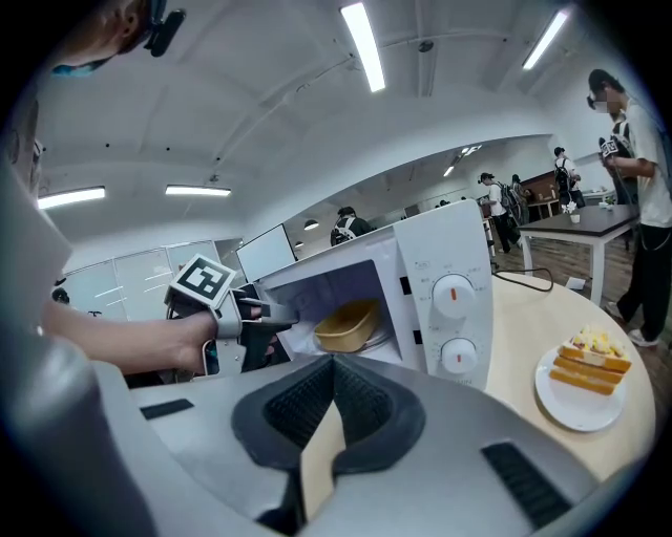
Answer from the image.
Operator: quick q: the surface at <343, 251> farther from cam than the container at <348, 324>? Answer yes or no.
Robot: no
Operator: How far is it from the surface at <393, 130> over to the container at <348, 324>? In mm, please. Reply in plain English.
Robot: The actual distance between the surface at <393, 130> and the container at <348, 324> is close to 3203 millimeters.
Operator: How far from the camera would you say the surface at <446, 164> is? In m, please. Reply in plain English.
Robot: The depth of the surface at <446, 164> is 2.686 meters.
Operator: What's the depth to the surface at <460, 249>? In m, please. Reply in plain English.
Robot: The z-distance from the camera to the surface at <460, 249> is 0.119 meters.
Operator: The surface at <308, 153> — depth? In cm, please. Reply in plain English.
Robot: The camera sees the surface at <308, 153> at a depth of 259.4 centimeters.
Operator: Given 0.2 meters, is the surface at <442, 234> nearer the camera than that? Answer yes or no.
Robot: yes
